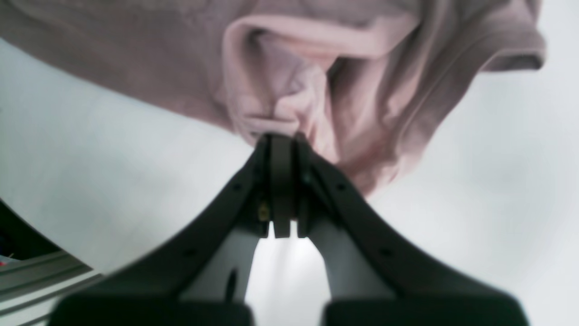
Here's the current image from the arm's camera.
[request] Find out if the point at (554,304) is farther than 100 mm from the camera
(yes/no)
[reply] Yes
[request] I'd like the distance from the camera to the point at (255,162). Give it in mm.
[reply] About 97 mm from the camera.
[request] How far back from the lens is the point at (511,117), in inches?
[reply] It's 7.2 in away.
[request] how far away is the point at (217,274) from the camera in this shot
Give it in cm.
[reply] I'd say 6.1 cm.
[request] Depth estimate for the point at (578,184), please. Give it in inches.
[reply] The depth is 6.8 in.
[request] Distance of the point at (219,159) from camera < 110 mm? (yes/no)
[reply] No
